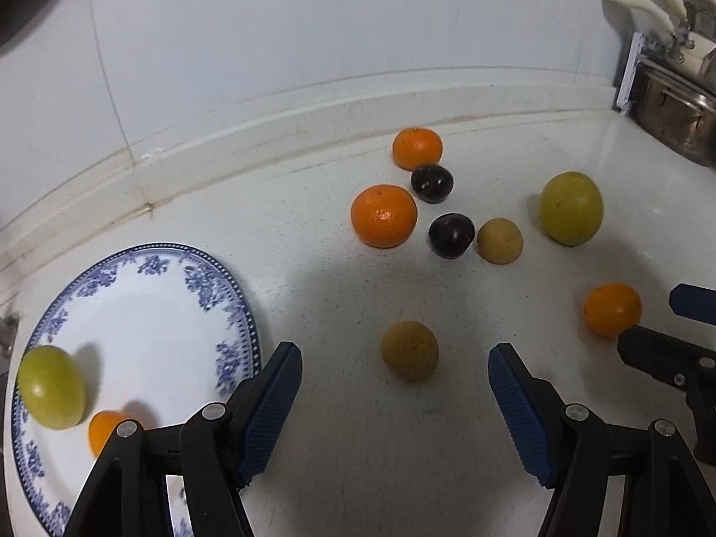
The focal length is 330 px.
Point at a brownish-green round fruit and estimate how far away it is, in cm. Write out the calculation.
Position in the image: (408, 344)
Endpoints: (386, 331), (434, 369)
Span in the image = sqrt((434 - 386)^2 + (369 - 331)^2) = 61 px
Physical span: about 2.7 cm
Depth = focal length * physical span / span in the image = 330 * 2.7 / 61 = 14.6 cm
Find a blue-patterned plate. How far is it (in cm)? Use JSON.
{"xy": [157, 327], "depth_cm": 15.5}
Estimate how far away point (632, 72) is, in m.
0.385
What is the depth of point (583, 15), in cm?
31.7
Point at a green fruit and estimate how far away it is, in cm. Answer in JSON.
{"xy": [571, 200], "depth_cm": 18.5}
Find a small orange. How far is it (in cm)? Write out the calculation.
Position in the image: (382, 210)
Endpoints: (350, 216), (416, 216)
Span in the image = 416 - 350 = 66 px
Physical span: about 3.9 cm
Depth = focal length * physical span / span in the image = 330 * 3.9 / 66 = 19.5 cm
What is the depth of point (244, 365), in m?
0.136
